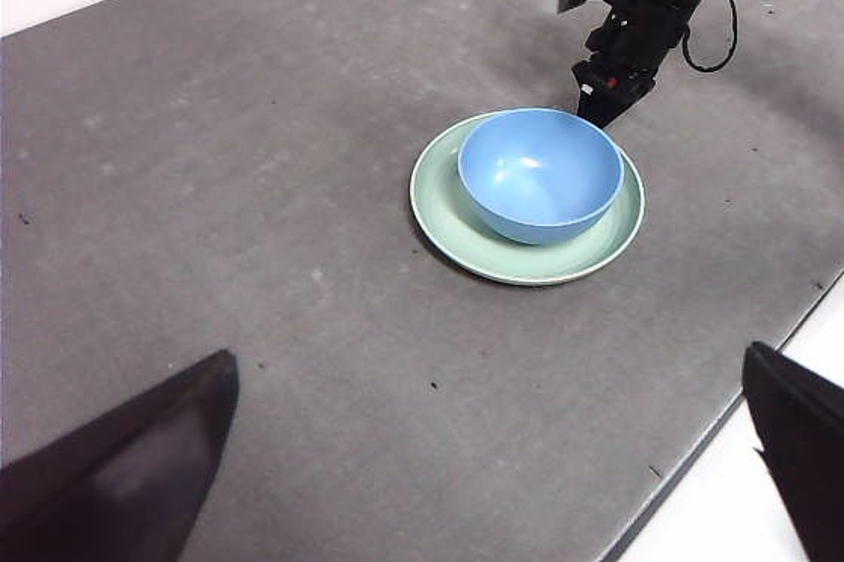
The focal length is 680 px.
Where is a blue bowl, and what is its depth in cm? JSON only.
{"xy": [540, 171], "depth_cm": 61.9}
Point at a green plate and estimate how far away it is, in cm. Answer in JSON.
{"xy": [446, 219], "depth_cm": 57.4}
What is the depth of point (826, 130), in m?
0.69
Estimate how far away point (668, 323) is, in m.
0.53
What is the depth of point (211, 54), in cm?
73.2
